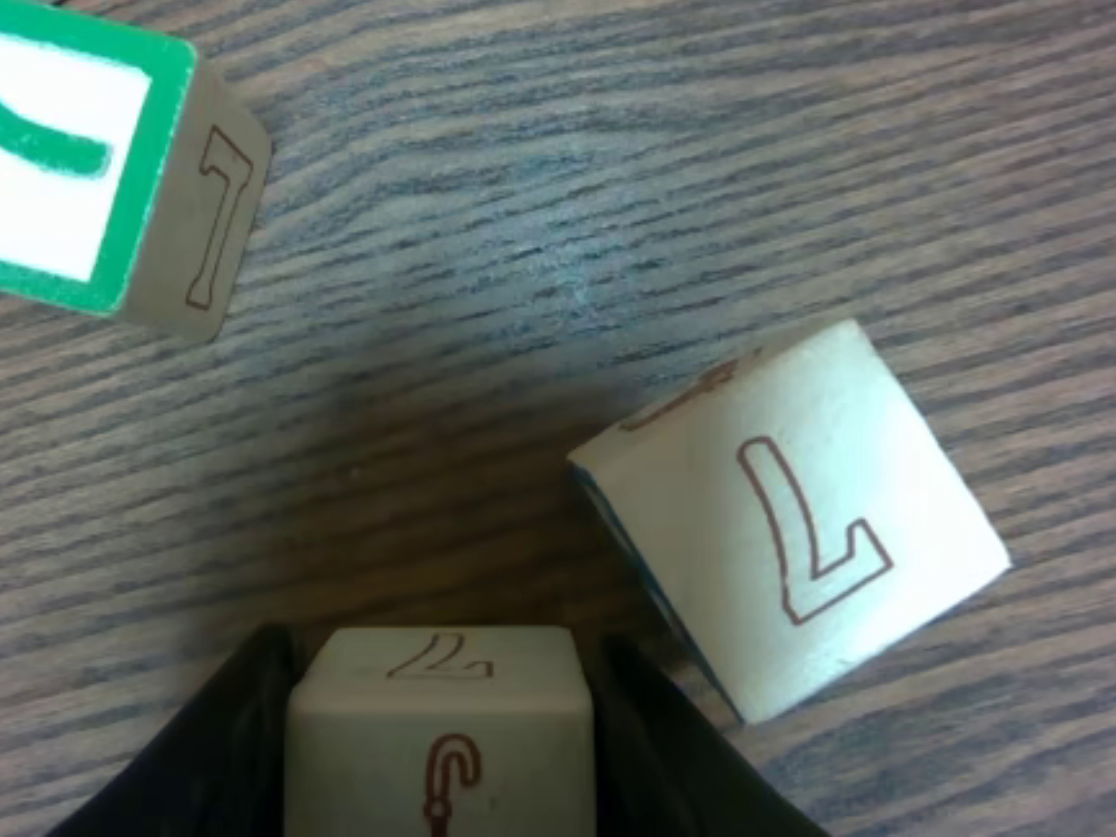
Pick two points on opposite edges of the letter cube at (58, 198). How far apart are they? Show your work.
Actual size ≈ 2.9 cm
Opposite edges: (32, 298), (106, 21)
Apparent size = √((106 − 32)² + (298 − 21)²) = 287 px
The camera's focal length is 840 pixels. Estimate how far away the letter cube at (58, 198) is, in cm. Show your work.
Depth = focal length × actual size / apparent size = 840 × 2.9 / 287 = 8.5 cm
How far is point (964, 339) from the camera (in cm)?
10.9
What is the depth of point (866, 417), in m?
0.078
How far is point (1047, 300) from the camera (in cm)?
10.9
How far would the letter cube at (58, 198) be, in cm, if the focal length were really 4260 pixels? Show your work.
Depth = focal length × actual size / apparent size = 4260 × 2.9 / 287 = 43.0 cm
